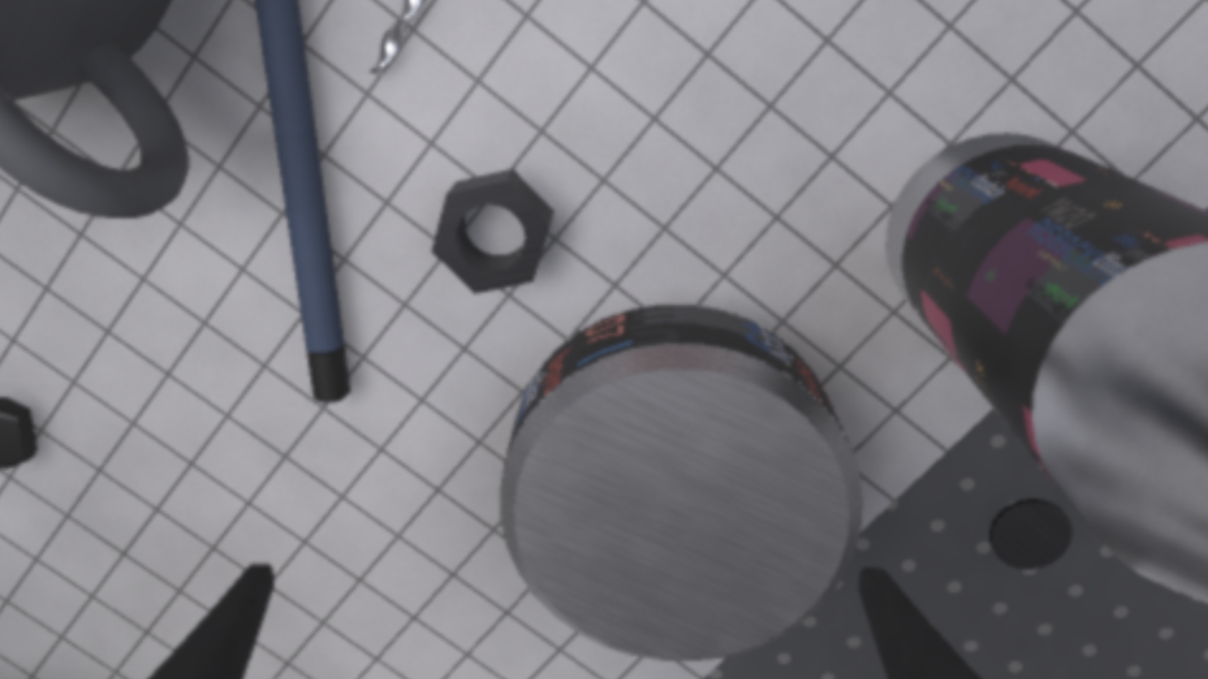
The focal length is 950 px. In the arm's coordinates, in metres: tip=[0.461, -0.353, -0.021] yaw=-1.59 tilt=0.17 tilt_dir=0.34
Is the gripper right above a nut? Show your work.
Nut: at (479, 260)
Where the gripper would land: (582, 405)
Offset right in the picture ≈ -0.026 m
Offset up in the picture ≈ 0.025 m
Picture right, in the arm's axes = (cos(yaw), sin(yaw)) = (cos(-1.59), sin(-1.59)) = (-0.019, -1.000)
Picture up, in the arm's axes = (-sin(yaw), cos(yaw)) = (1.000, -0.019)
Move = offset right × picture right + offset up × picture up = -0.026 × (-0.019, -1.000) + 0.025 × (1.000, -0.019) = (0.025, 0.026) m
Target = tip + move = (0.461, -0.353) + (0.025, 0.026) = (0.486, -0.327) m
Distance to move = √(0.025² + 0.026²) = 0.036 m
Lined up (within 0.02 m)? 0.036 ≥ 0.02, so no
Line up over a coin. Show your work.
Coin: at (1031, 535)
Where the gripper would land: (582, 405)
Offset right in the picture ≈ 0.117 m
Offset up in the picture ≈ -0.051 m
Picture right, in the arm's axes = (cos(yaw), sin(yaw)) = (cos(-1.59), sin(-1.59)) = (-0.019, -1.000)
Picture up, in the arm's axes = (-sin(yaw), cos(yaw)) = (1.000, -0.019)
Move = offset right × picture right + offset up × picture up = 0.117 × (-0.019, -1.000) + (-0.051) × (1.000, -0.019) = (-0.053, -0.116) m
Target = tip + move = (0.461, -0.353) + (-0.053, -0.116) = (0.408, -0.469) m
Distance to move = √((-0.053)² + (-0.116)²) = 0.128 m
Lined up before moving (within 0.02 m)? 0.128 ≥ 0.02, so no
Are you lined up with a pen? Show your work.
Pen: at (291, 105)
Where the gripper would land: (582, 405)
Offset right in the picture ≈ -0.070 m
Offset up in the picture ≈ 0.064 m
Picture right, in the arm's axes = (cos(yaw), sin(yaw)) = (cos(-1.59), sin(-1.59)) = (-0.019, -1.000)
Picture up, in the arm's axes = (-sin(yaw), cos(yaw)) = (1.000, -0.019)
Move = offset right × picture right + offset up × picture up = -0.070 × (-0.019, -1.000) + 0.064 × (1.000, -0.019) = (0.065, 0.069) m
Target = tip + move = (0.461, -0.353) + (0.065, 0.069) = (0.526, -0.284) m
Distance to move = √(0.065² + 0.069²) = 0.095 m
Lined up (within 0.02 m)? 0.095 ≥ 0.02, so no
